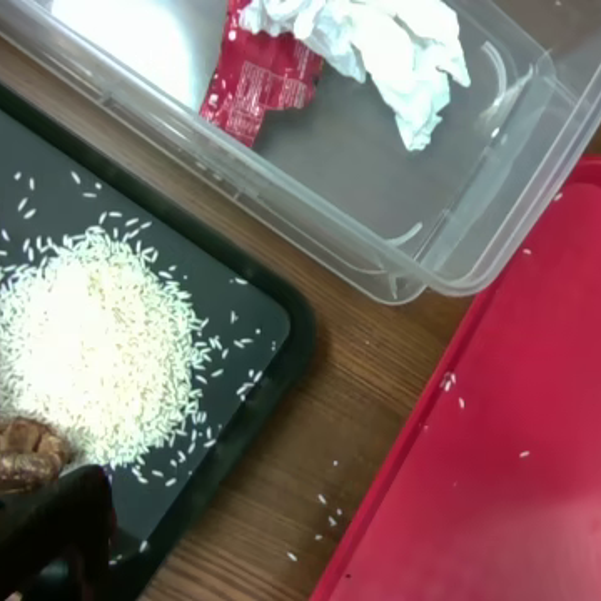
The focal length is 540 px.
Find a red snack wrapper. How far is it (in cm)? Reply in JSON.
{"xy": [259, 75], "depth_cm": 28.3}
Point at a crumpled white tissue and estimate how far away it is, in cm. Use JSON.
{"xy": [379, 40], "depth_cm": 28.9}
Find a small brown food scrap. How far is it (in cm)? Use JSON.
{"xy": [12, 451], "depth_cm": 25.4}
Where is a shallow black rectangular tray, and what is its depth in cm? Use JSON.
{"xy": [262, 318], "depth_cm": 30.5}
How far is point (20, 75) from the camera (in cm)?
28.0
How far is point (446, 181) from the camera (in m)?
0.32
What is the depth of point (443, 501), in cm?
32.7
